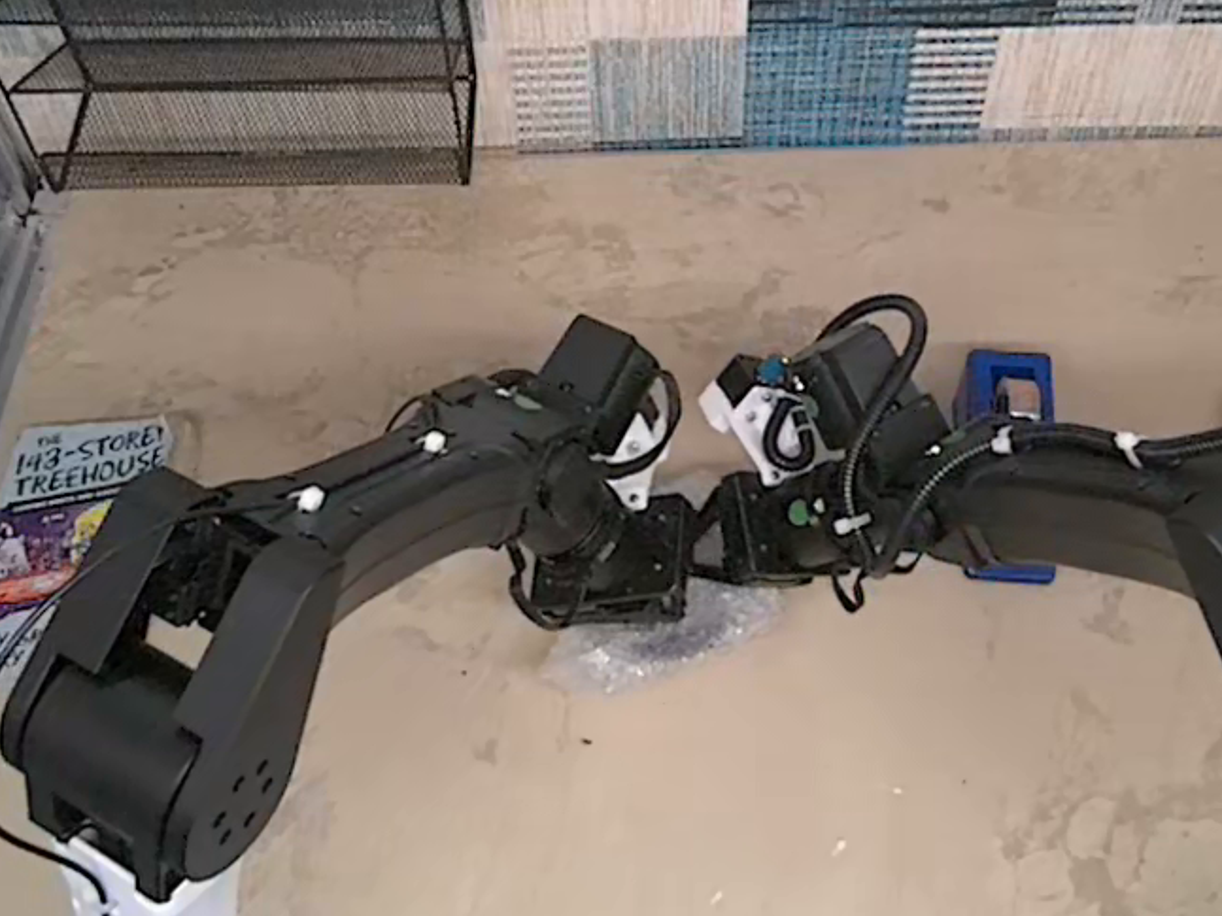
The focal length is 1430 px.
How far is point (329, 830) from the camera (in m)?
0.881
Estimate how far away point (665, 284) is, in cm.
115.1
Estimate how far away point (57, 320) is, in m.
1.137
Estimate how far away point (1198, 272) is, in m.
1.150
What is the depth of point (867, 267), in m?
1.162
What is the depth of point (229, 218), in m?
1.204
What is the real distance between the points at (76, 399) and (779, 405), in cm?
54.9
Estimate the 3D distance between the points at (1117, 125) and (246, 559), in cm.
94.9
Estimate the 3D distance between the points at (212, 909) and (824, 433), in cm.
41.7
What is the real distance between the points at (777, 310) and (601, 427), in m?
0.373
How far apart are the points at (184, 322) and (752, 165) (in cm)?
49.2
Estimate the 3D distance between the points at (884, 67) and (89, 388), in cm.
69.1
